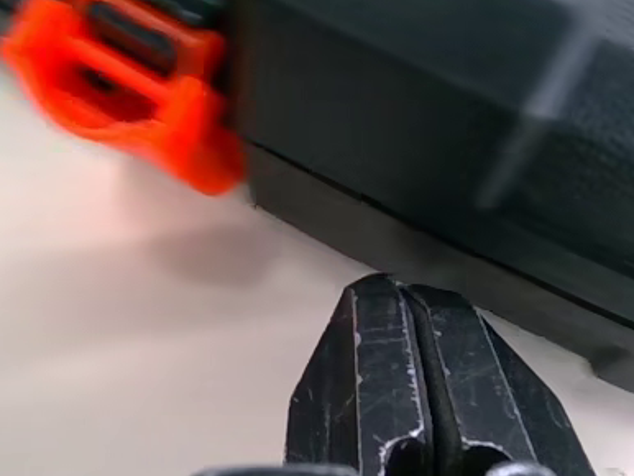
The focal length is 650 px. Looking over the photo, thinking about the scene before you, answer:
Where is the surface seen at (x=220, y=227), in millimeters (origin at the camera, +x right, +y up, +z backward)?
(-18, 2, -130)

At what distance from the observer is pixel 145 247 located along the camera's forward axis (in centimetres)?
12.6

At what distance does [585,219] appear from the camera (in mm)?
74

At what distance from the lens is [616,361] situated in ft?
0.32

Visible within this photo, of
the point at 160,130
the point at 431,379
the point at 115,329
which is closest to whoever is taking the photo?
the point at 431,379

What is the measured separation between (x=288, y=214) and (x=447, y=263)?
1.34 inches

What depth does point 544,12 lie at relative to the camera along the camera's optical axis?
67 mm

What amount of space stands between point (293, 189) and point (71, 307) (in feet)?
0.16

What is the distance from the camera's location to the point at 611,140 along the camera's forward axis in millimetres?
66

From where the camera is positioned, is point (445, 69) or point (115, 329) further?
point (115, 329)

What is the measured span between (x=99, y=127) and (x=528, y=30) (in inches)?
2.35

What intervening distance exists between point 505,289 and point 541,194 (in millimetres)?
22

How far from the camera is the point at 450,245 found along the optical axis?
87mm

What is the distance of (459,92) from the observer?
69mm

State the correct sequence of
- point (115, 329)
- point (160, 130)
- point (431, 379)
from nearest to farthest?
point (431, 379), point (160, 130), point (115, 329)

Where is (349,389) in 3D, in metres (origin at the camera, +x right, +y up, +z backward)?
(0.003, -0.015, -0.066)

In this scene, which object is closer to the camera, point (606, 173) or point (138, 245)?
point (606, 173)

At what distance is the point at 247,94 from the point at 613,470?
82mm

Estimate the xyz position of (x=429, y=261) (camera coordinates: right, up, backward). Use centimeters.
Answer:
(1.7, -0.3, -9.6)

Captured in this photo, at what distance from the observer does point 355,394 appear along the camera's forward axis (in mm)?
65

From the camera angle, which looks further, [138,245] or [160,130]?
[138,245]

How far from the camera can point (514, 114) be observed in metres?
0.07

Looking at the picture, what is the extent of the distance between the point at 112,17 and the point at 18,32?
1.3cm
